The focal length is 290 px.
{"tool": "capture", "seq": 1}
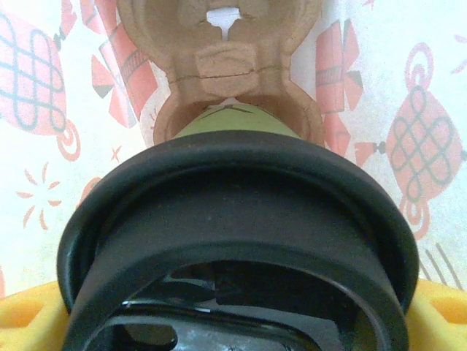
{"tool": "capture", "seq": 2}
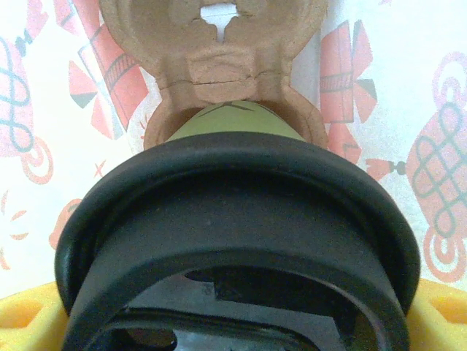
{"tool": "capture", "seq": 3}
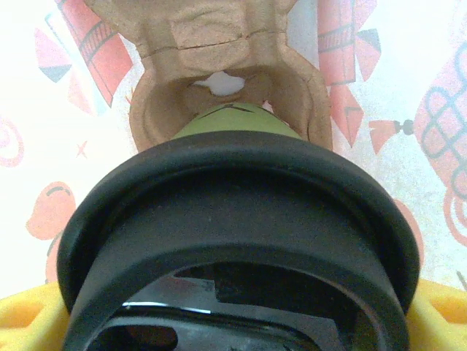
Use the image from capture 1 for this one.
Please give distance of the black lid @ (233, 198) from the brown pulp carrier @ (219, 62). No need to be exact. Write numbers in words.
fourteen centimetres
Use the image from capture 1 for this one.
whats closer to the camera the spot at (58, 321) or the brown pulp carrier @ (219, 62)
the spot at (58, 321)
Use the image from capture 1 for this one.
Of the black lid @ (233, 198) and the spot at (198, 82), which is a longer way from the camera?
the spot at (198, 82)
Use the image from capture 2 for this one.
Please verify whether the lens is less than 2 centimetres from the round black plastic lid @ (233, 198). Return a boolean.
false
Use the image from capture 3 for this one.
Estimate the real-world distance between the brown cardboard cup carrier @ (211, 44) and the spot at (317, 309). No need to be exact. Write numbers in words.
twelve centimetres
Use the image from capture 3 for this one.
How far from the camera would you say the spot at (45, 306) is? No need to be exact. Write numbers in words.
seven centimetres
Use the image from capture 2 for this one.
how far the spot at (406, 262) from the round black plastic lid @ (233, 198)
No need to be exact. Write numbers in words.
four centimetres
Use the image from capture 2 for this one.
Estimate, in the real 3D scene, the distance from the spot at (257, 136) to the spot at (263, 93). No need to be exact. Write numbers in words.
eleven centimetres
